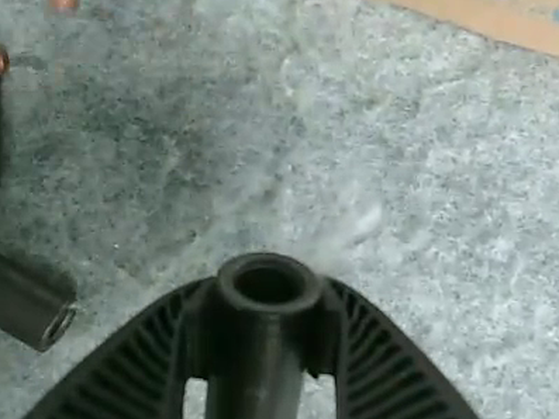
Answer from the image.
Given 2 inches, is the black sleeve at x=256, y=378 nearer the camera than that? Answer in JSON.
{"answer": false}
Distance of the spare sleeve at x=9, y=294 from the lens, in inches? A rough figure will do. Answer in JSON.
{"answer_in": 7}
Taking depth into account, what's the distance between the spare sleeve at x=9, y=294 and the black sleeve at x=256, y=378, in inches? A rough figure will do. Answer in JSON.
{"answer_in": 4}
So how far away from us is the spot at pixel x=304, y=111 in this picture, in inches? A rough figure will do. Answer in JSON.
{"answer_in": 8}
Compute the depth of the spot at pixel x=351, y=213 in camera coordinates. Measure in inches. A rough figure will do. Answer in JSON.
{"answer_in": 8}
